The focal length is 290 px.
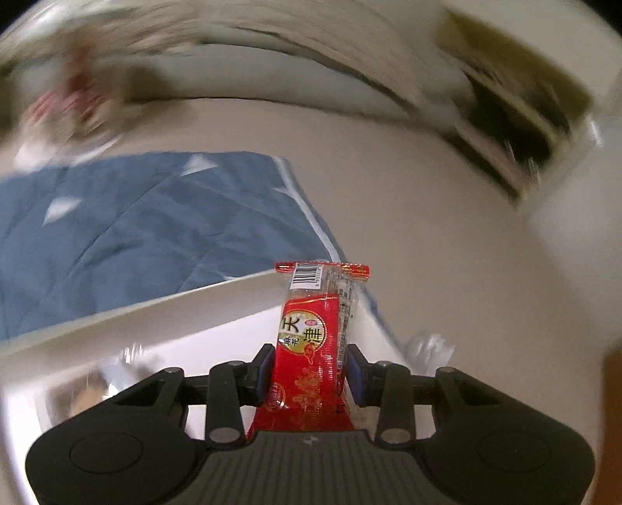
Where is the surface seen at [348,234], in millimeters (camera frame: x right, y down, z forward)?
(51, -67, 387)

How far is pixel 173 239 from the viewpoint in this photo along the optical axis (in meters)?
0.25

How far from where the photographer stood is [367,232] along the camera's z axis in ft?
1.34

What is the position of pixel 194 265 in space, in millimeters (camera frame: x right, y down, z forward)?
(-103, -17, 243)

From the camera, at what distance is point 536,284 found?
0.60 metres

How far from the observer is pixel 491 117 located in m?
0.94

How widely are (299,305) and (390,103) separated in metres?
0.90

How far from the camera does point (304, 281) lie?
0.15 metres

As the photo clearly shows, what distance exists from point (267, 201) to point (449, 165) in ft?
2.67

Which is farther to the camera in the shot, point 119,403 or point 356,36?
point 356,36

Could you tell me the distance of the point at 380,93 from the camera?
0.73 m

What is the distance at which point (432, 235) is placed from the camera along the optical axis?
487 mm

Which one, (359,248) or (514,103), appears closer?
(359,248)

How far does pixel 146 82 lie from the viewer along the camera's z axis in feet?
1.31

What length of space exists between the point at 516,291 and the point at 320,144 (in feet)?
1.70

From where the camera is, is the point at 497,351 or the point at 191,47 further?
the point at 191,47

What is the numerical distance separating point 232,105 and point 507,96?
1.06 meters

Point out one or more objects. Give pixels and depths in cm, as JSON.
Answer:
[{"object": "tray", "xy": [155, 310], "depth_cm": 16.8}, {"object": "blue quilt", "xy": [136, 225], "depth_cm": 23.7}, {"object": "red packet", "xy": [315, 349], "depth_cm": 12.5}]
